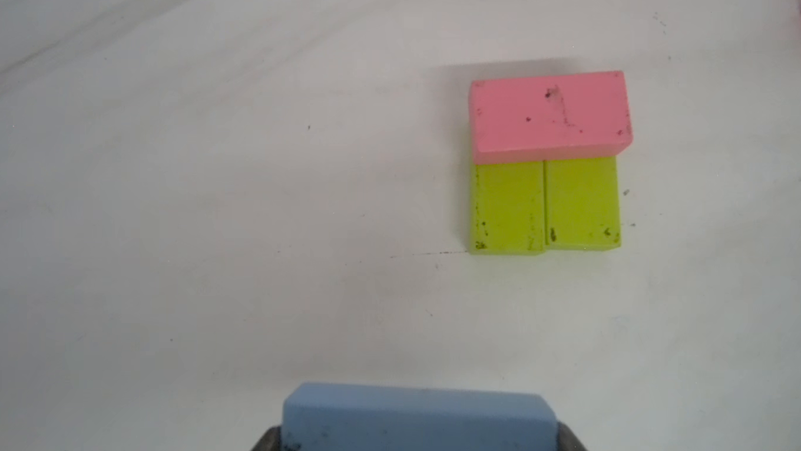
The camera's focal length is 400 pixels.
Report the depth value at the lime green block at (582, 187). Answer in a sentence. I'd estimate 16.5 centimetres.
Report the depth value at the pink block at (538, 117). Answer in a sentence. I'd estimate 15.4 centimetres.
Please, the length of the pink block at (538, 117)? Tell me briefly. Roughly 6.0 centimetres.
